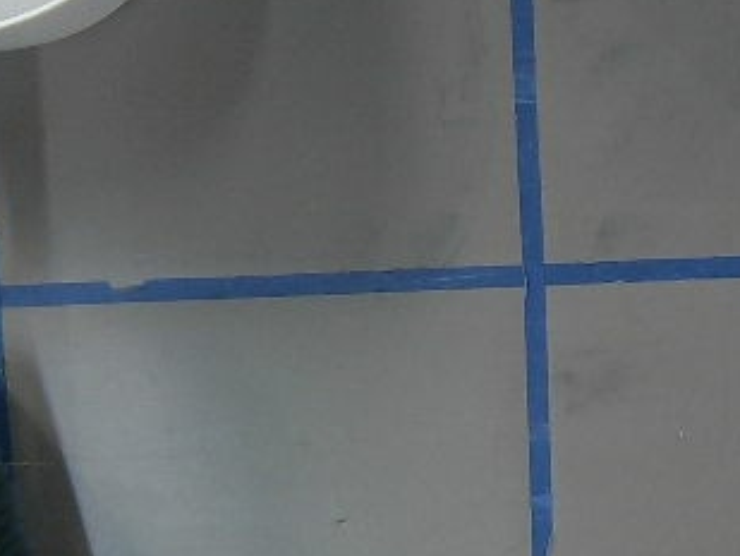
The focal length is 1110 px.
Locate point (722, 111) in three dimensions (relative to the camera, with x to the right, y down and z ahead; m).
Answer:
(0.156, -0.075, 0.484)

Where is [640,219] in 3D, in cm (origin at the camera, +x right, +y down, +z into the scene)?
(12.1, -2.7, 48.9)

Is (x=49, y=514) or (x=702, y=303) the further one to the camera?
(x=49, y=514)

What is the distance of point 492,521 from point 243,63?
23.3 cm

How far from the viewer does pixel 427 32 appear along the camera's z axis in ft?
1.64

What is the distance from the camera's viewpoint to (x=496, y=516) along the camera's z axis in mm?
501

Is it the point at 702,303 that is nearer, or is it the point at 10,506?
the point at 702,303

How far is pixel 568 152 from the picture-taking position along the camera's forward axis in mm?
493

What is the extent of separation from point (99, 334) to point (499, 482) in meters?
0.19

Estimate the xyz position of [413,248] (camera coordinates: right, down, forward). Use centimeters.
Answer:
(2.0, -1.3, 50.3)

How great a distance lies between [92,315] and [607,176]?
239 millimetres

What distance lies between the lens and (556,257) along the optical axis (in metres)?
0.49

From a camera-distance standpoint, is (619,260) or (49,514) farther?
(49,514)

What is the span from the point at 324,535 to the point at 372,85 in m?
0.20

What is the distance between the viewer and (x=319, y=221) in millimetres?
508

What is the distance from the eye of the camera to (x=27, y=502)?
0.53 meters

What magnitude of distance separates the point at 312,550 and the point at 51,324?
155mm

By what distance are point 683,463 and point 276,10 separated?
0.890 feet

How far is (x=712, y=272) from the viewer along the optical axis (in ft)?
1.59

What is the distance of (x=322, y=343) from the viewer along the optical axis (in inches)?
20.04

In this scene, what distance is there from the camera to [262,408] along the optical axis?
51.3 cm
